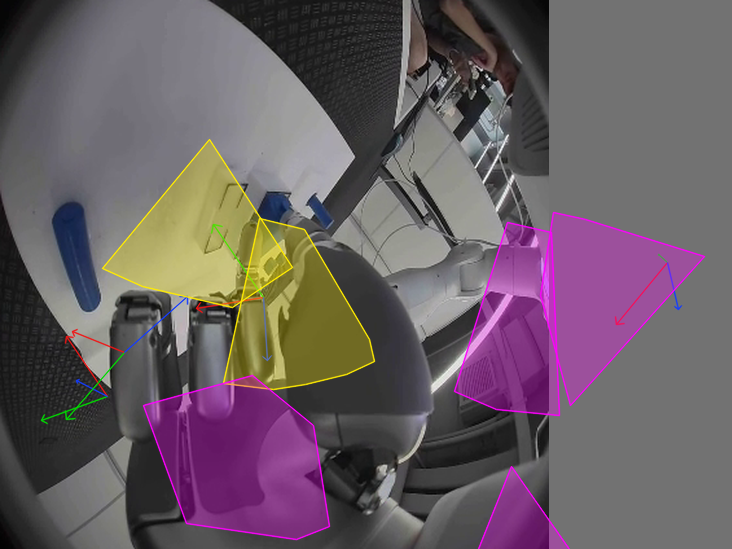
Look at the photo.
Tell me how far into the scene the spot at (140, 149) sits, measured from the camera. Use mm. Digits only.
54
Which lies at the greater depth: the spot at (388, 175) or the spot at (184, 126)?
spot at (388, 175)
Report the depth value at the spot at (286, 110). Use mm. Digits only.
99
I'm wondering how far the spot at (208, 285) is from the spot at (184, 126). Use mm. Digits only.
156
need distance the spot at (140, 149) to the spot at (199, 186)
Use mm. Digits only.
44
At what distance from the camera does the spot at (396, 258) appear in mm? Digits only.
1547
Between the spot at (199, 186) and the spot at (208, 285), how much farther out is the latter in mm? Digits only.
104
